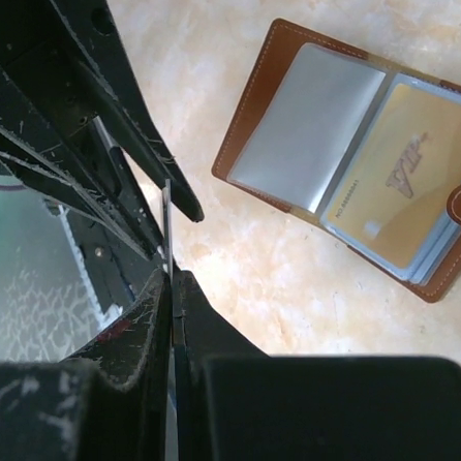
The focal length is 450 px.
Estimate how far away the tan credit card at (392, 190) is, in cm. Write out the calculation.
Actual span ≈ 8.5 cm
Endpoints: (360, 242), (450, 101)
Span in pixels = √((450 − 360)² + (242 − 101)²) = 167 px
Depth = focal length × actual span ÷ span in pixels = 450 × 8.5 ÷ 167 = 22.9 cm
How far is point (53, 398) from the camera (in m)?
0.03
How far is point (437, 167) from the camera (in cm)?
22.3
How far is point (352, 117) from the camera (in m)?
0.26
